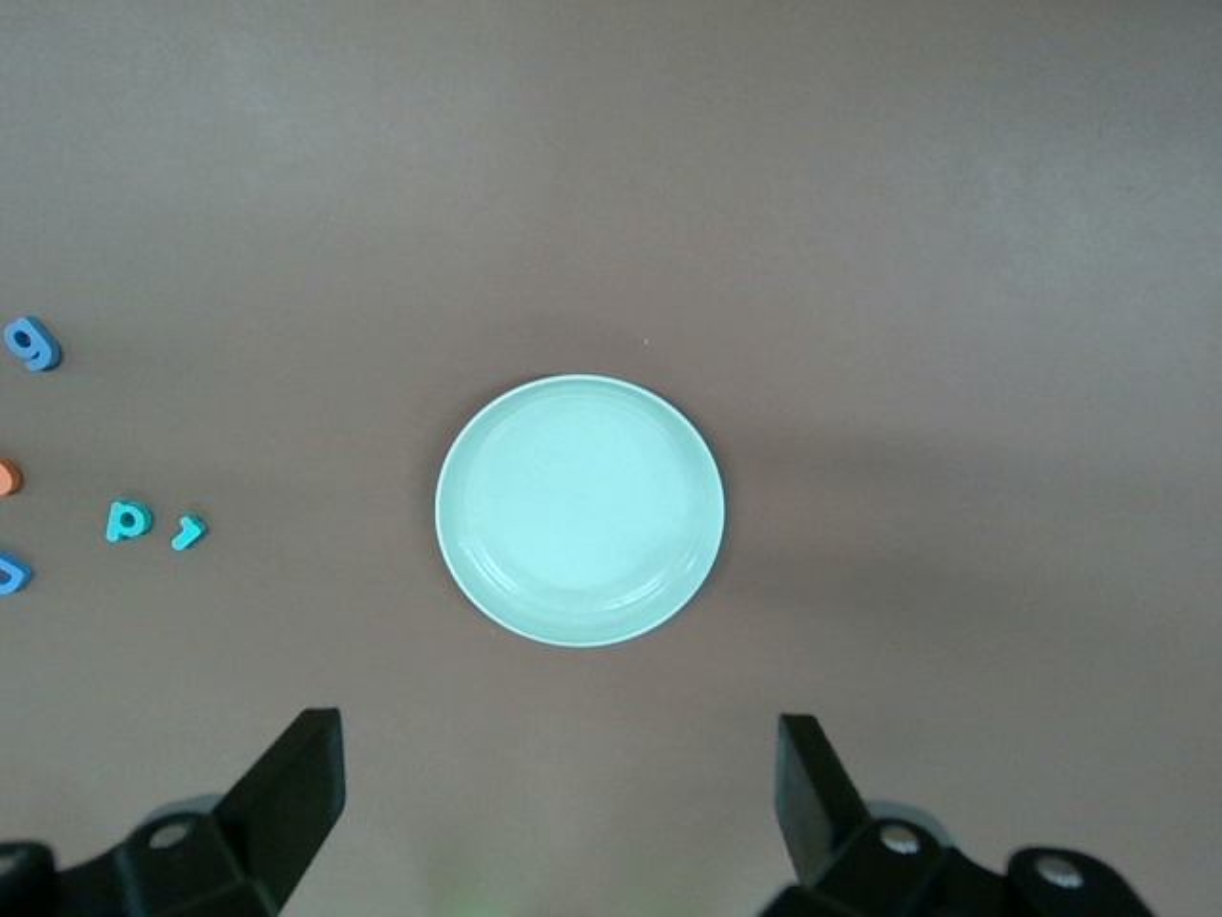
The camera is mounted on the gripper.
Edge to edge, how wide is the blue plate seen at x=579, y=488 in m? Leave out the unit. Answer: 0.20
